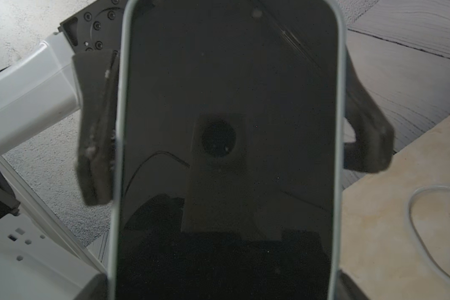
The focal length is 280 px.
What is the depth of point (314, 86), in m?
0.087
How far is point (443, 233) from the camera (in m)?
0.361
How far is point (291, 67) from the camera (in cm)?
8.6
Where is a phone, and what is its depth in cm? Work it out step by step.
Location: (185, 158)
Edge pixels: (115, 165), (338, 173)
Size in pixels = √((338 − 115)² + (173 − 165)²) = 223 px
True size ≈ 7.0 cm
Depth = focal length × true size ÷ size in pixels = 280 × 7.0 ÷ 223 = 8.8 cm
